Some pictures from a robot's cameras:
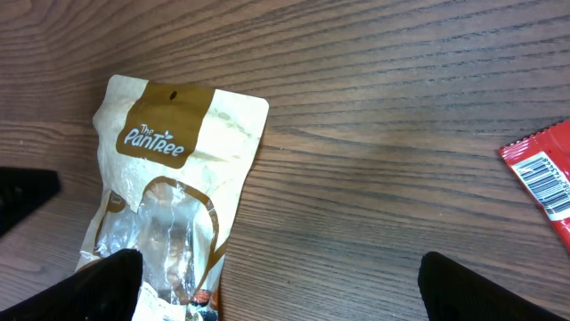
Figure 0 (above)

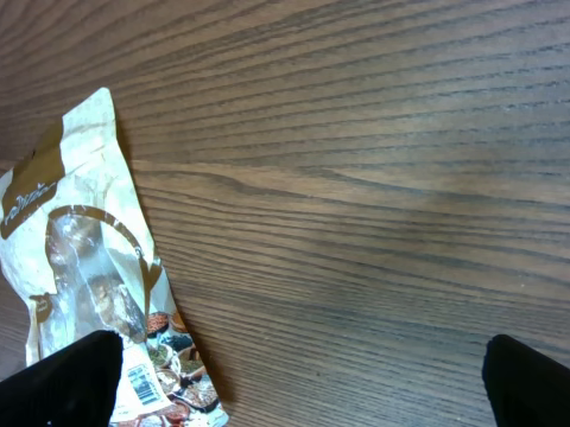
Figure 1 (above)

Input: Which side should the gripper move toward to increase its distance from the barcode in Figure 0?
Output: left
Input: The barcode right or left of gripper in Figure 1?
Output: left
